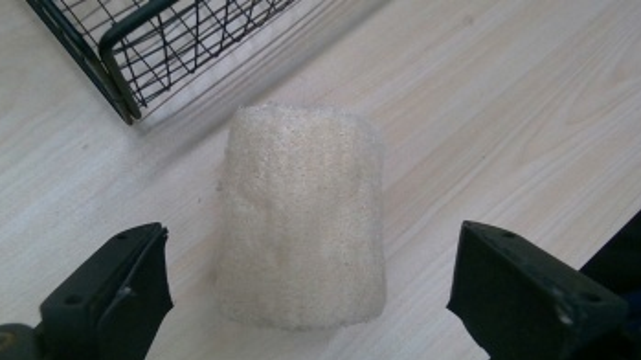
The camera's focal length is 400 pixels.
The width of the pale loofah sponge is 5.6 centimeters.
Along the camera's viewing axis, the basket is 18.3 centimeters out.
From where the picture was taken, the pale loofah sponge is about 13.0 centimeters away.
